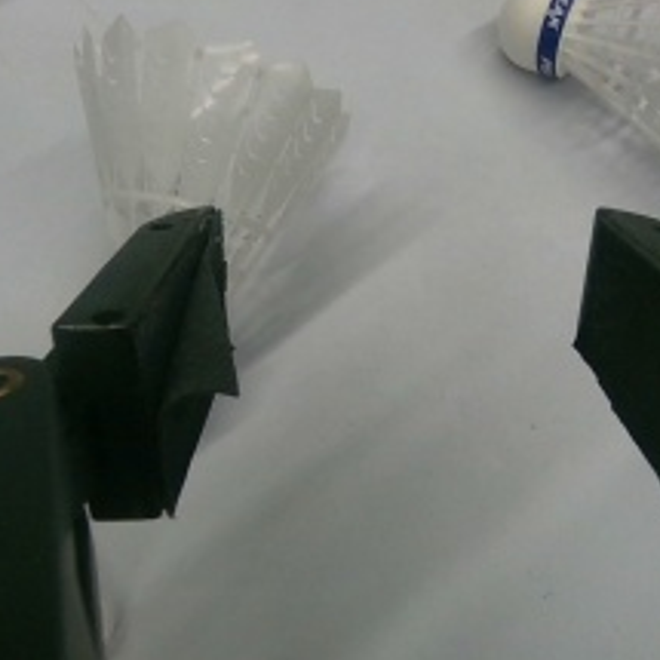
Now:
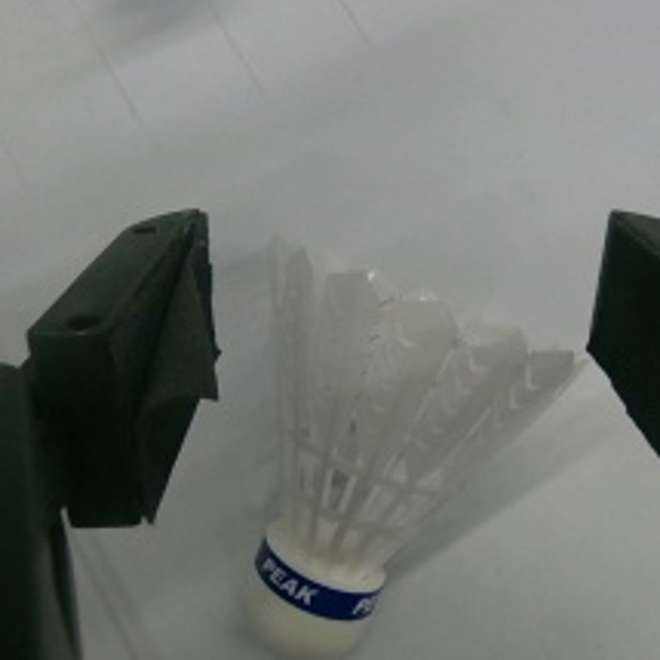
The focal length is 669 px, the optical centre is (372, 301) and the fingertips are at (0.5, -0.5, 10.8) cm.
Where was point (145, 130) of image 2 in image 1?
[1, 58]
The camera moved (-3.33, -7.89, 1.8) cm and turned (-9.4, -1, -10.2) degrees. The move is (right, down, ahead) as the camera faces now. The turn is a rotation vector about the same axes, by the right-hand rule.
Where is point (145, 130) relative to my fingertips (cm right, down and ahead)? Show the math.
Same point in image 1: (1, 58)
Lens distortion: small
With the camera's turn undone = (1, 58) rotated by (9.4, 1, 10.2) degrees = (47, -140)
Disparity in y = -140 − 130 = -270 px
Pixels from centre = -140 − 301 = -441 px
Depth = (focal length × move down − pixels from centre × move ahead) ÷ disparity = (669 × (-7.89) − (-441) × 1.8) ÷ (-270) = (-5278.41 − (-793.8)) ÷ (-270) = -4484.61 ÷ (-270) = 16.6 cm
Right of the camera = (x − centre x) × depth ÷ focal length = (145 − 372) × 16.6 ÷ 669 = -5.6 cm
Down from the camera = (y − centre y) × depth ÷ focal length = (130 − 301) × 16.6 ÷ 669 = -4.2 cm
Offset = (right, down, depth) − fingertips = (-5.6, -4.2, 16.6) − (0.5, -0.5, 10.8) = (-6.1, -3.7, 5.8) cm
Between the fingers? no
